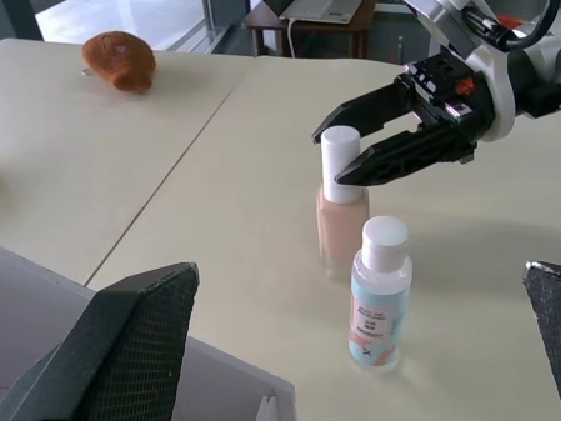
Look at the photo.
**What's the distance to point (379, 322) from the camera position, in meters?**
0.262m

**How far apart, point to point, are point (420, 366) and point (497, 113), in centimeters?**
16.1cm

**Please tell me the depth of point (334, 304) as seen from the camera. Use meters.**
0.331m

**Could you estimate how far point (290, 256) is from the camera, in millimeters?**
371mm

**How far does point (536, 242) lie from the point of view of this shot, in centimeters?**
35.6cm

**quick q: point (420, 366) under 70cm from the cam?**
Yes

